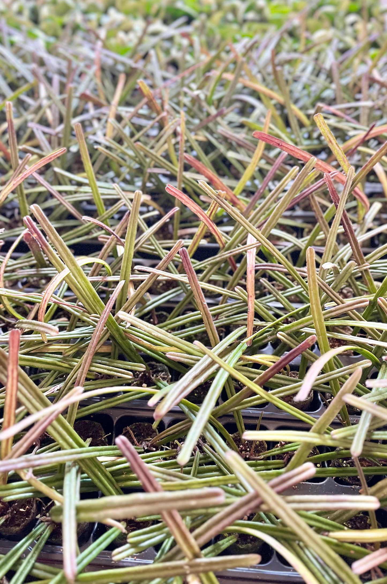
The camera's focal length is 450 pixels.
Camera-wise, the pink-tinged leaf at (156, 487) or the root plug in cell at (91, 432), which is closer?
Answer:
The pink-tinged leaf
